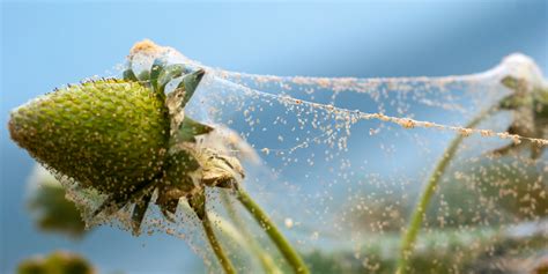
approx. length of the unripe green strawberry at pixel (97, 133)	2.1 cm
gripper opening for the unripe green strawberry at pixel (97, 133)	1.4 cm
